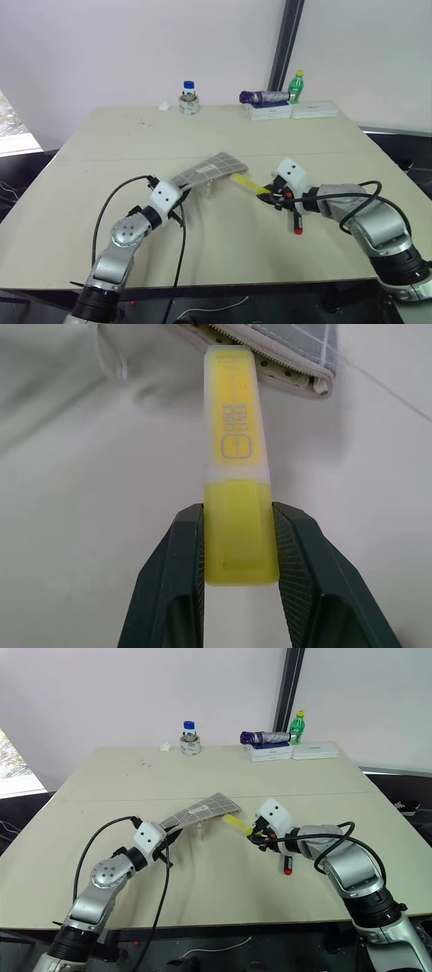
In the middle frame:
**Question:** How wide do my fingers need to spread to hold the highlighter at (236, 459), in mm?
**Answer:** 22 millimetres

**Question:** What's the camera depth reading for the highlighter at (236, 459), in mm?
**Answer:** 99 millimetres

